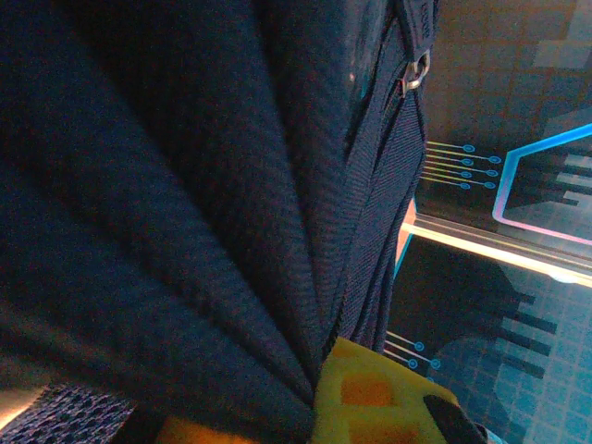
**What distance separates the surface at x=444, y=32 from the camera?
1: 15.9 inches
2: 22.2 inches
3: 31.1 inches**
1

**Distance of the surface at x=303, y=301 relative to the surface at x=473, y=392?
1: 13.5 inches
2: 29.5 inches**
2

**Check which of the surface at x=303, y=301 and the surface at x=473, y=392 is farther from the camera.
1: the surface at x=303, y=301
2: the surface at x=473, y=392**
2

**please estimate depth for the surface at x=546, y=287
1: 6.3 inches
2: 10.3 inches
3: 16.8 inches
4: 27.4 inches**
4

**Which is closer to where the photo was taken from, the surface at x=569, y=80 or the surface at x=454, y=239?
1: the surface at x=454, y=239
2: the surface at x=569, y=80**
2

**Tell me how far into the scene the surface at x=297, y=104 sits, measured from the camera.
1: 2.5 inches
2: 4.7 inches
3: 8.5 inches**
1

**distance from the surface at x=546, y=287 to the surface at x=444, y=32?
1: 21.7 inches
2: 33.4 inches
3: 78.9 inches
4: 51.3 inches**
1

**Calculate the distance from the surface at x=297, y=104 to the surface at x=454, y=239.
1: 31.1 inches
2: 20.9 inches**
1

